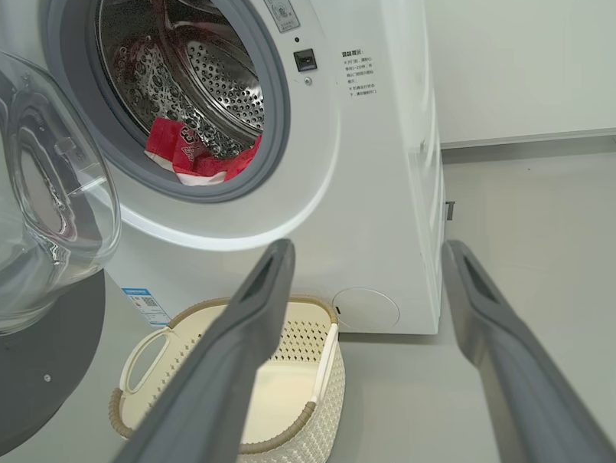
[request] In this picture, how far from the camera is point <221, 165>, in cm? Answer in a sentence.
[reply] It's about 59.1 centimeters away.
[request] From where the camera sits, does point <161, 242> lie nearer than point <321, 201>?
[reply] Nope
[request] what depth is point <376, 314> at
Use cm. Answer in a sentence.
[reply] That's 57.7 centimeters.
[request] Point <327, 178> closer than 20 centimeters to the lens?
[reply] Nope
